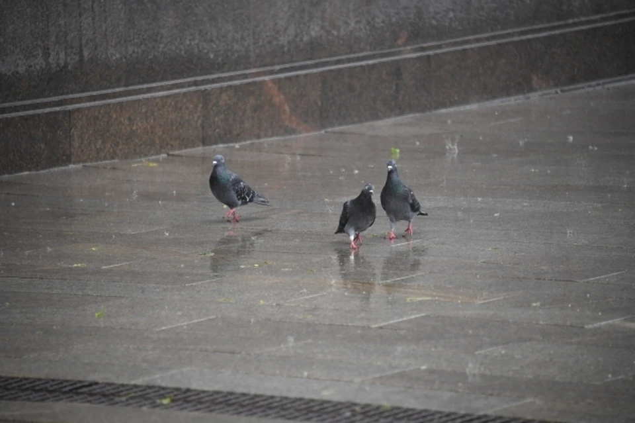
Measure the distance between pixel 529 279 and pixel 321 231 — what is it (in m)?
3.95

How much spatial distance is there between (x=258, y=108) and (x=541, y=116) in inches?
189

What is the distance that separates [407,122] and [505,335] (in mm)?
20697

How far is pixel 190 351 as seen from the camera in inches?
556

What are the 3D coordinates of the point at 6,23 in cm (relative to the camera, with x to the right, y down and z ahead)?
(-313, -189, 2737)

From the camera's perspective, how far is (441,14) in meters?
37.0

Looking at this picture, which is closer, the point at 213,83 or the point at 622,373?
the point at 622,373

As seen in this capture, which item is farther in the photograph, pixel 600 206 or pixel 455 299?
pixel 600 206

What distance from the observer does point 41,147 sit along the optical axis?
27984 millimetres

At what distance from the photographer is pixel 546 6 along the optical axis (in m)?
39.8

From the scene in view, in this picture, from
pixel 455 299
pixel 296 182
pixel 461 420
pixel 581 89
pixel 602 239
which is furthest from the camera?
pixel 581 89

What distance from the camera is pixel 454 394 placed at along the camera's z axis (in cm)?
1248

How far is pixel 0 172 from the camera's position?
89.5 ft

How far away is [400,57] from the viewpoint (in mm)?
35906

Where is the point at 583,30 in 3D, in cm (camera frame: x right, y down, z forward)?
(397, -269, 4056)

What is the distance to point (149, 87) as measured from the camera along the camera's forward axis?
1195 inches

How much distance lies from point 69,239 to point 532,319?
20.4 feet

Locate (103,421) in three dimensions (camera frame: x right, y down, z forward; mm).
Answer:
(-934, 915, 11875)

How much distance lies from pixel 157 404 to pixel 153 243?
805 centimetres

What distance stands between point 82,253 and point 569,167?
9.13 meters

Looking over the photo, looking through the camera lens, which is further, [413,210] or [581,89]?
[581,89]

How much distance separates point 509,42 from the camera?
38594 millimetres

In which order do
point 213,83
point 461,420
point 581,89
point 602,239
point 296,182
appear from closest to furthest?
point 461,420 < point 602,239 < point 296,182 < point 213,83 < point 581,89
